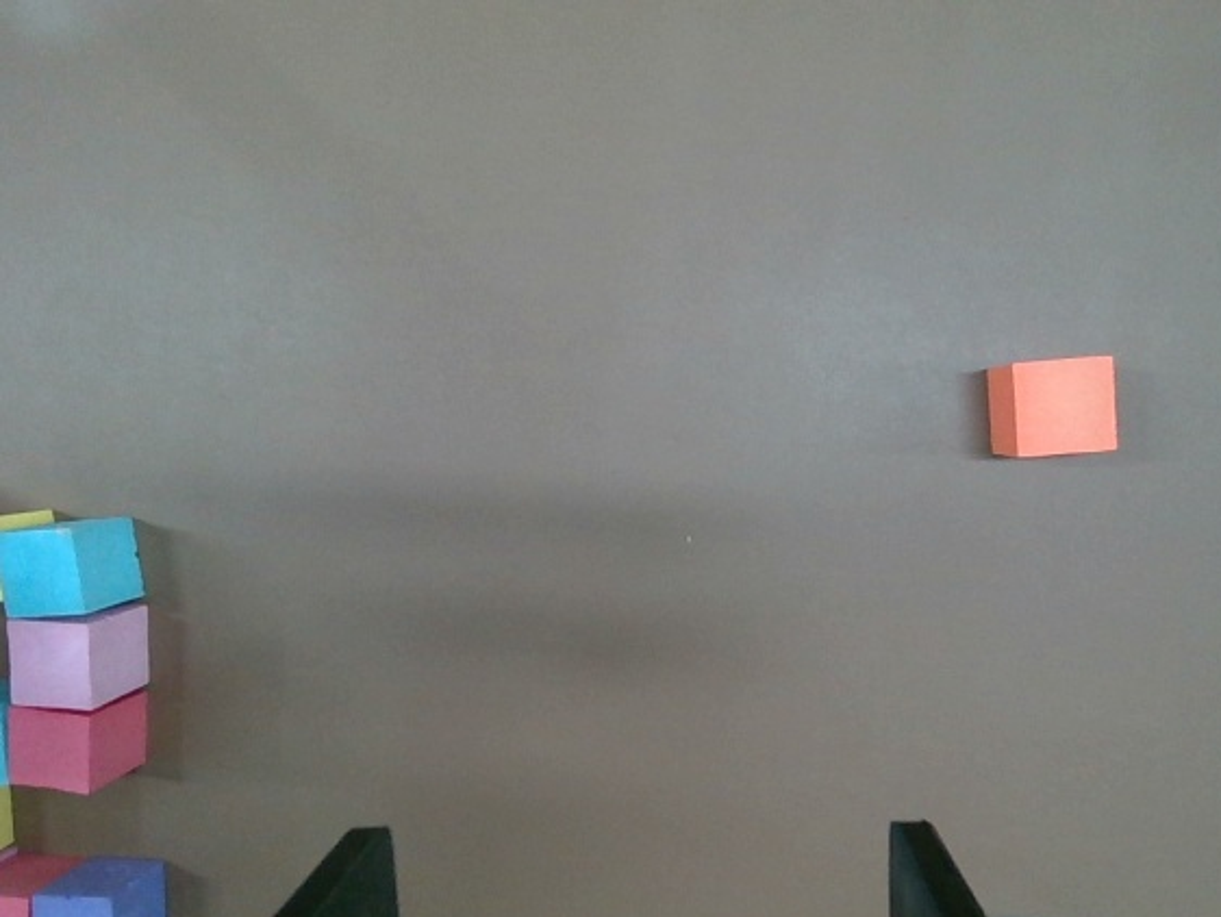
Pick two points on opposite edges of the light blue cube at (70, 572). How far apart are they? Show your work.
Real size ≈ 6.5 cm
Edges: (64, 522), (76, 614)
Size in the image = √((76 − 64)² + (614 − 522)²) = 93 px
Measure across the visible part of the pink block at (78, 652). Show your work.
Real size ≈ 6.5 cm
Edges: (77, 619), (82, 710)
Size in the image = √((82 − 77)² + (710 − 619)²) = 91 px
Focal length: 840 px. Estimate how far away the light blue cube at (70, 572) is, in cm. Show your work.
Depth = focal length × real size / size in the image = 840 × 6.5 / 93 = 58.7 cm
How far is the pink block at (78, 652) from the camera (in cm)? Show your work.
Depth = focal length × real size / size in the image = 840 × 6.5 / 91 = 60.0 cm
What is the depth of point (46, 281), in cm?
61.3
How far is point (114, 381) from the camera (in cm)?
61.9
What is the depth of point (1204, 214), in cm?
55.3
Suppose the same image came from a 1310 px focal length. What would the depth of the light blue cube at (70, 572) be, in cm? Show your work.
Depth = focal length × real size / size in the image = 1310 × 6.5 / 93 = 91.6 cm
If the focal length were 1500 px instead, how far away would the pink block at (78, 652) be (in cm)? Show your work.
Depth = focal length × real size / size in the image = 1500 × 6.5 / 91 = 107.1 cm
